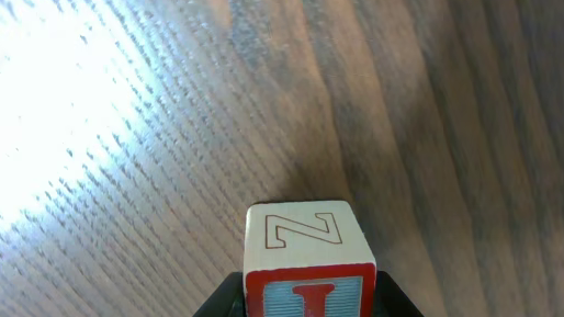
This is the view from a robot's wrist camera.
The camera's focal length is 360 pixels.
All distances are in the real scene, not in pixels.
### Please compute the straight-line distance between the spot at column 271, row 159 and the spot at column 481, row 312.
A straight line from the spot at column 271, row 159 to the spot at column 481, row 312 would be 101 mm long.

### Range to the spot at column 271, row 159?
The picture puts the spot at column 271, row 159 at a depth of 103 mm.

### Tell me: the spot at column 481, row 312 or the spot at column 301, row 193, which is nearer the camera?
Between the spot at column 481, row 312 and the spot at column 301, row 193, the one that comes first in depth is the spot at column 301, row 193.

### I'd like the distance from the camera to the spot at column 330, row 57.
Looking through the camera, the spot at column 330, row 57 is about 95 mm away.

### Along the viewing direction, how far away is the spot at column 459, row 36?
Judging by eye, the spot at column 459, row 36 is 95 mm from the camera.

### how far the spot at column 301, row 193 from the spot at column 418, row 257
The 3D distance between the spot at column 301, row 193 and the spot at column 418, row 257 comes to 48 mm.

